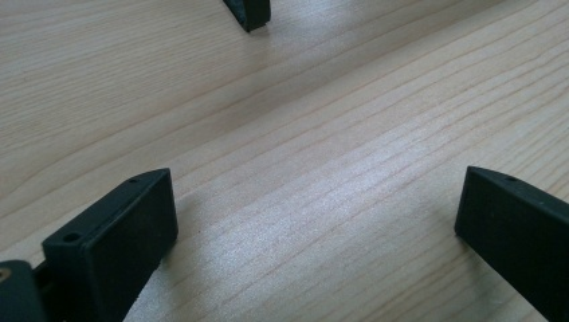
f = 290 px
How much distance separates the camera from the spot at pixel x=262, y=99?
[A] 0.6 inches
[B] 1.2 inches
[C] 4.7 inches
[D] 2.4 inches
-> [D]
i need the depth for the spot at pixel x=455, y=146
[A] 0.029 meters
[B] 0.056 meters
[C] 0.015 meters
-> [B]
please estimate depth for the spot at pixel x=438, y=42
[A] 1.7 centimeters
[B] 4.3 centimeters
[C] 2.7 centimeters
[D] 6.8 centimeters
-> [D]
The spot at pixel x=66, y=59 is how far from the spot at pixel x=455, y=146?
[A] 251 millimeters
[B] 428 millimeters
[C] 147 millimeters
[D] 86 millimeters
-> [D]
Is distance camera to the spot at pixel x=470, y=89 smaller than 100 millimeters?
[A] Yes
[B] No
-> [A]
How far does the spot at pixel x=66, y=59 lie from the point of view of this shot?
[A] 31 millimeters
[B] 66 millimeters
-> [B]
